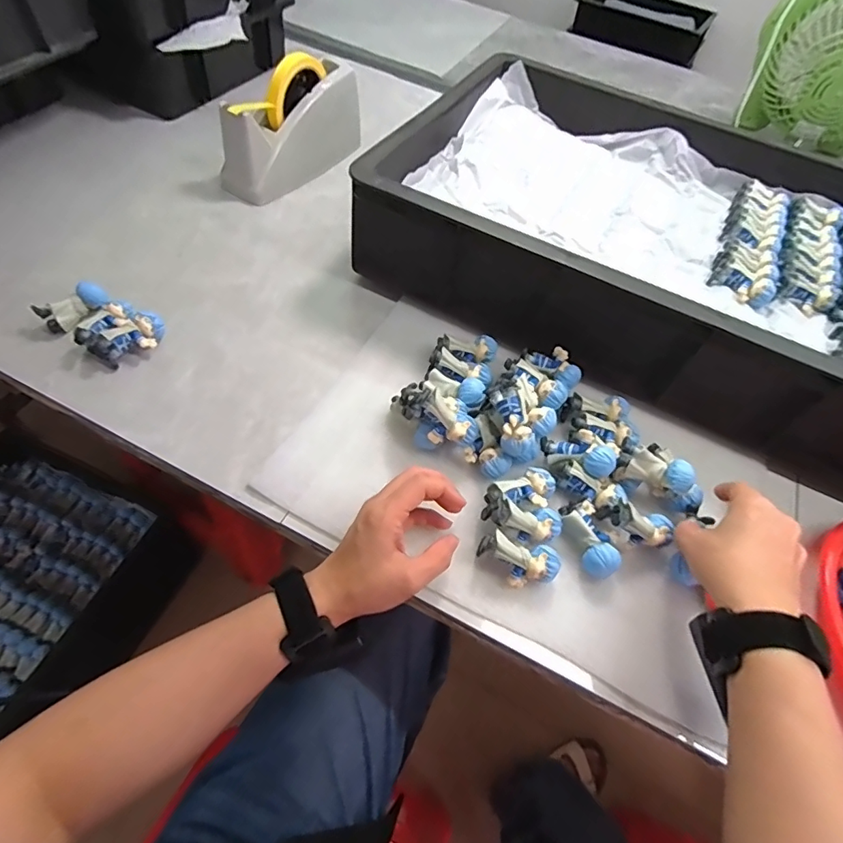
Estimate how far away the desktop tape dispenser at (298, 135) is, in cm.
64.7
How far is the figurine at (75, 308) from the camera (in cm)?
48.8
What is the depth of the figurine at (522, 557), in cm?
38.5
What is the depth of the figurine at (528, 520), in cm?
39.5
